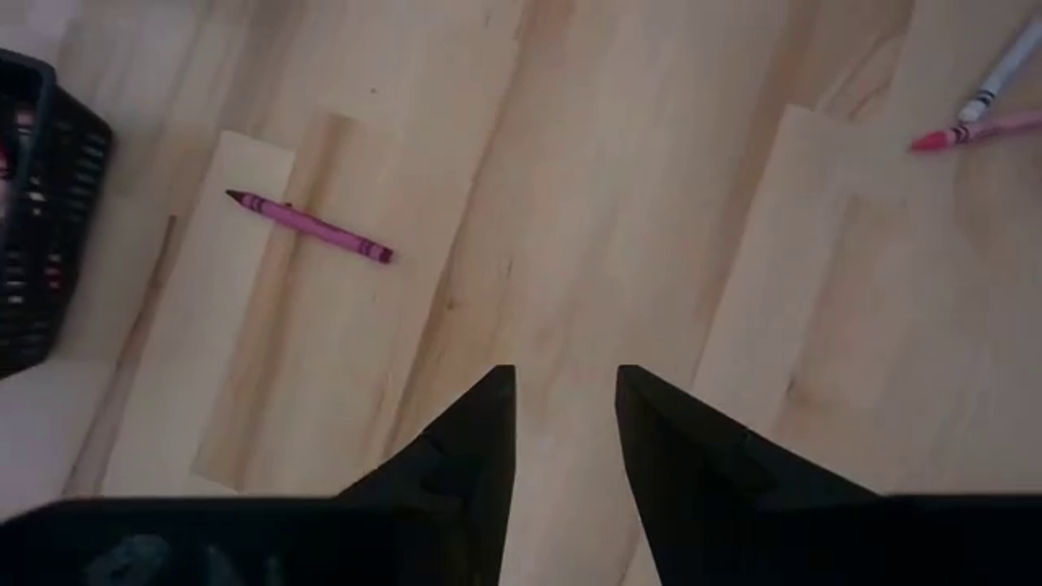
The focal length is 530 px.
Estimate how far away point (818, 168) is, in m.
0.269
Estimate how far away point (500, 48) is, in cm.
27.2
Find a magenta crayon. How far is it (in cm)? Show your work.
Pixel: (272, 210)
Opposite edges: (226, 191), (391, 257)
Size in pixels = sqrt((391 - 226)^2 + (257 - 191)^2) = 178 px
Physical size ≈ 9.2 cm
Distance from the camera = focal length * physical size / size in pixels = 530 * 9.2 / 178 = 27.4 cm
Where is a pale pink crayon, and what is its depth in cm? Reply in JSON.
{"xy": [1011, 124], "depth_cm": 26.6}
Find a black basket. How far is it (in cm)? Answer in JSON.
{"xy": [59, 147], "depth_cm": 23.7}
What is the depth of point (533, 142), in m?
0.271
